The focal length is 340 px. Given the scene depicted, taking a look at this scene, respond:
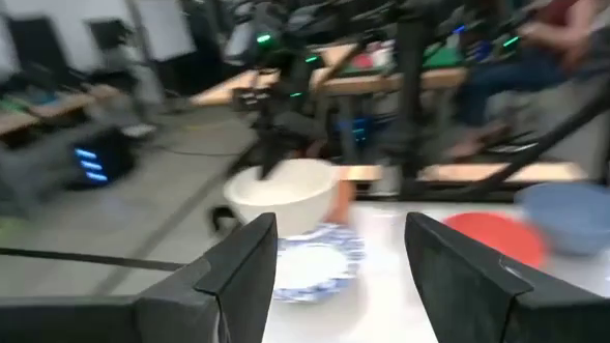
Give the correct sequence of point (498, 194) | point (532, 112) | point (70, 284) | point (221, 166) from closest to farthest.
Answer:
1. point (498, 194)
2. point (70, 284)
3. point (532, 112)
4. point (221, 166)

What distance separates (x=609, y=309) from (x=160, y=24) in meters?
4.693

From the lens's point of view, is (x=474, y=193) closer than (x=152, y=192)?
Yes

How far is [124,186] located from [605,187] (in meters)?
3.998

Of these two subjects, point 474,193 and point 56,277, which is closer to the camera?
point 474,193

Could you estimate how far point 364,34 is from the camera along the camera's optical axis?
0.548 metres

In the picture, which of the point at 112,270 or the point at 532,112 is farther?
the point at 532,112

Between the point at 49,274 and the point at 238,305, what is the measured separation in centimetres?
301.4

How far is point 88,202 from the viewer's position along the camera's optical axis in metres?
3.402

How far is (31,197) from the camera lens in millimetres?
3322

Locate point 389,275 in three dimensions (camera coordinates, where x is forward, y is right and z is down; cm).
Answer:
(61.6, 15.7, 19.1)

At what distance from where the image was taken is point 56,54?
123.39 inches

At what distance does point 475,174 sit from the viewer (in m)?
0.881

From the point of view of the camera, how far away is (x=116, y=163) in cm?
380.6

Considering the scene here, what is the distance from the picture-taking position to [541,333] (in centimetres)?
5.1

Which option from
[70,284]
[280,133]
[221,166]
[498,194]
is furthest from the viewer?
[221,166]

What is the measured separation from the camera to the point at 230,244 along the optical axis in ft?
0.271

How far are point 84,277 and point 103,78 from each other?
2.425 meters

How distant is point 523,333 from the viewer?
0.054m

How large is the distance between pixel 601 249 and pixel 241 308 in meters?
0.691

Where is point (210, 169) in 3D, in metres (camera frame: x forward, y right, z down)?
(3.823, -1.068, -0.023)

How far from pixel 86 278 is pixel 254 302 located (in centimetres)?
277.9

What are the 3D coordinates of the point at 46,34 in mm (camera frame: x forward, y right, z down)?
(3046, -2348, -1240)
